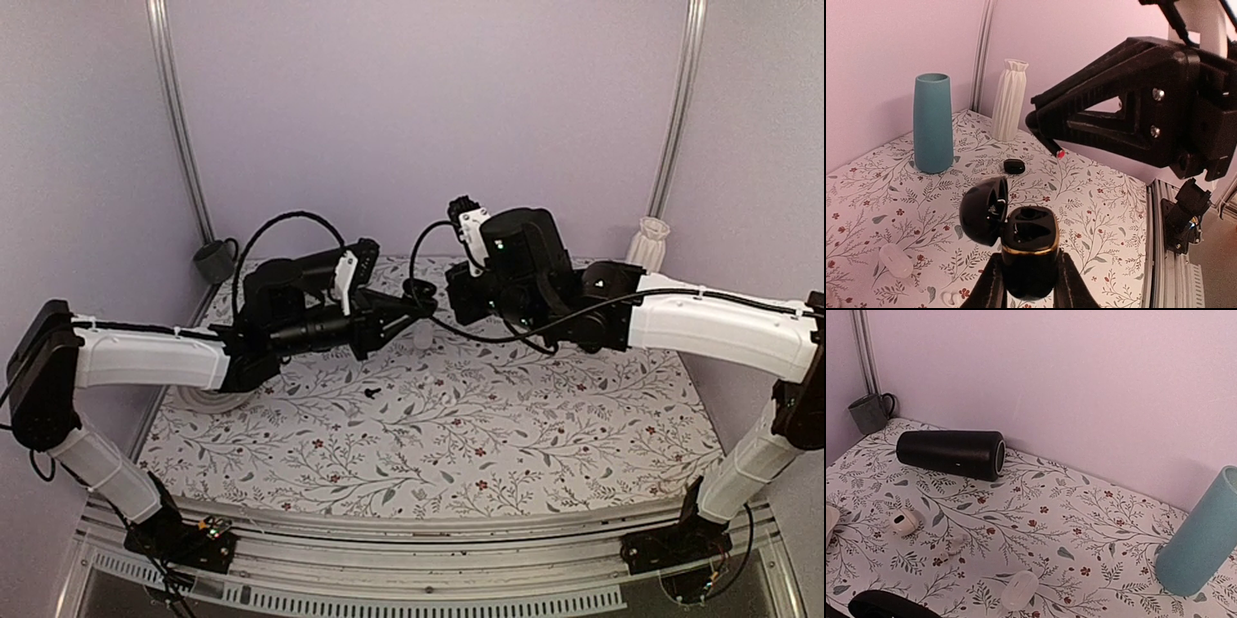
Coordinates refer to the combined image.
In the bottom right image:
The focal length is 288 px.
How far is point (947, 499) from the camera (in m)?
0.540
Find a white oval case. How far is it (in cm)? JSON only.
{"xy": [1021, 588], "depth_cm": 39.2}
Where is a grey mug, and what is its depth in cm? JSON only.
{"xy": [868, 412], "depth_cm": 66.7}
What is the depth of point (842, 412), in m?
0.662
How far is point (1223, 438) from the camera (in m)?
0.394
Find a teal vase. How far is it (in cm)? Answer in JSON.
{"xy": [1205, 532], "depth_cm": 31.5}
